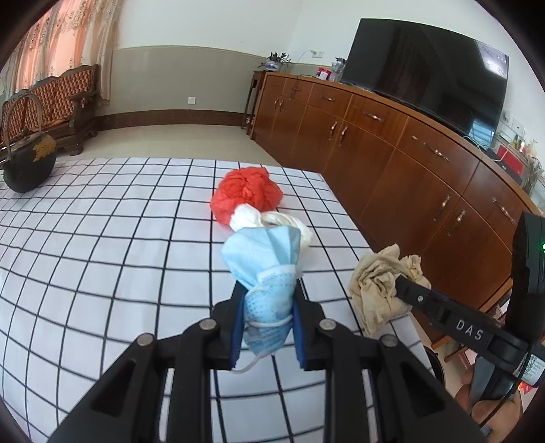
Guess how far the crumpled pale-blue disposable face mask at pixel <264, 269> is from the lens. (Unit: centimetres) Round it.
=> 10 cm
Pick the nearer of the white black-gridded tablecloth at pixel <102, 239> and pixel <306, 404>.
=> Pixel <306, 404>
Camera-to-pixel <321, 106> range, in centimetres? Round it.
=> 114 cm
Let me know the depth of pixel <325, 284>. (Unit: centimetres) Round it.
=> 21 cm
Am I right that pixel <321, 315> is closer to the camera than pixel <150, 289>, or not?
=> Yes
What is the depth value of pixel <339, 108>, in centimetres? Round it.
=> 101 cm
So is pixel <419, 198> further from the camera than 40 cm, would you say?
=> Yes
